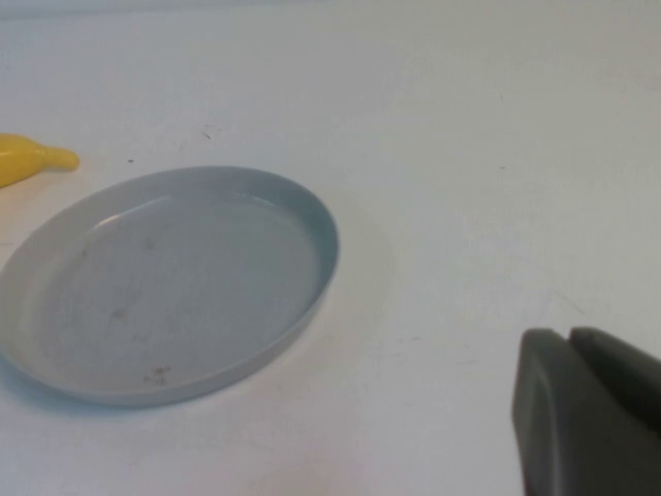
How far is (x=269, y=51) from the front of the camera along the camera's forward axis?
2.001 feet

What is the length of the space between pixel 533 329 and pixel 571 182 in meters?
0.134

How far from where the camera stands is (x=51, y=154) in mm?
463

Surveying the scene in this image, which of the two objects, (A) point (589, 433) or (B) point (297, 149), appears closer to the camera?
(A) point (589, 433)

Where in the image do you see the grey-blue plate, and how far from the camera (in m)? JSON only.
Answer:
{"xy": [177, 279], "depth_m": 0.362}

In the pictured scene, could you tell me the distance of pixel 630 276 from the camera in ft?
1.093

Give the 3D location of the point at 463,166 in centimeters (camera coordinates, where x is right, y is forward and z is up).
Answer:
(9.1, 42.6, 6.4)

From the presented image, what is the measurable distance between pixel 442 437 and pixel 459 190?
186mm

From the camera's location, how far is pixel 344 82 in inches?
21.37

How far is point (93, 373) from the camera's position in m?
0.314

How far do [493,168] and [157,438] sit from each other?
0.272 metres

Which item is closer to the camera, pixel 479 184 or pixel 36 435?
pixel 36 435

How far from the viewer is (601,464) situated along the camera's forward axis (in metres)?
0.071

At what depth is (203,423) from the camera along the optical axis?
0.942 feet

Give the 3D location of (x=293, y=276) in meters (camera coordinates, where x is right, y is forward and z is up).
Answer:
(-0.020, 0.354, -0.008)

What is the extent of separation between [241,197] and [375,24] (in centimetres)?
31.5

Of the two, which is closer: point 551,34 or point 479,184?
point 479,184

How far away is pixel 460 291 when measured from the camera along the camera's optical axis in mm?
336
